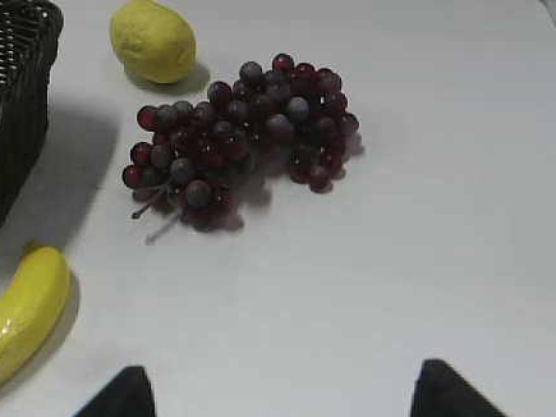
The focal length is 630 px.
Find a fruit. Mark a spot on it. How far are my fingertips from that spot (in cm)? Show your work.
Where the fingertips would meet: at (286, 415), depth ≈ 12.1 cm
Fruit: at (152, 39), depth ≈ 53.8 cm
Ahead = object depth - fingertip depth = 53.8 - 12.1 = 41.7 cm
Right of the fingertips ≈ -11.8 cm
Down from the fingertips ≈ -23.4 cm
Distance = sqrt(ahead^2 + right^2 + down^2) = sqrt(41.7^2 + (-11.8)^2 + (-23.4)^2) = 49.3 cm
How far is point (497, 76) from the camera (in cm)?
59.3
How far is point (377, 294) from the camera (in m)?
0.425
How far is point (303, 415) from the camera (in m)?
0.371
